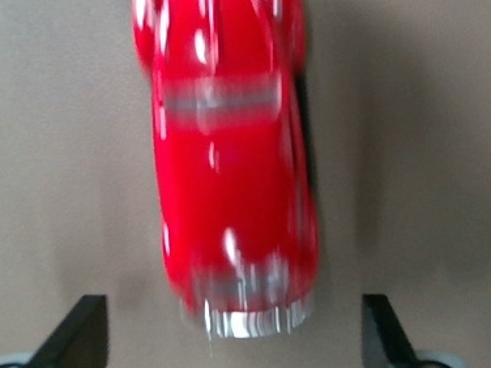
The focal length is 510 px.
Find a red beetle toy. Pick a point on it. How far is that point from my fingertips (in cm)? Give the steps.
Where the fingertips would meet: pixel (234, 310), depth ≈ 16.4 cm
Red beetle toy: pixel (217, 12), depth ≈ 11.9 cm
Forward = object depth - fingertip depth = 11.9 - 16.4 = -4.5 cm
Right of the fingertips ≈ -0.1 cm
Down from the fingertips ≈ -8.7 cm
Distance = √(forward² + right² + down²) = √((-4.5)² + (-0.1)² + (-8.7)²) = 9.8 cm
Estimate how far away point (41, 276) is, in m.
0.16
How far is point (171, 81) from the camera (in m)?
0.12
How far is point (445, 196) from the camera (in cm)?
16.4
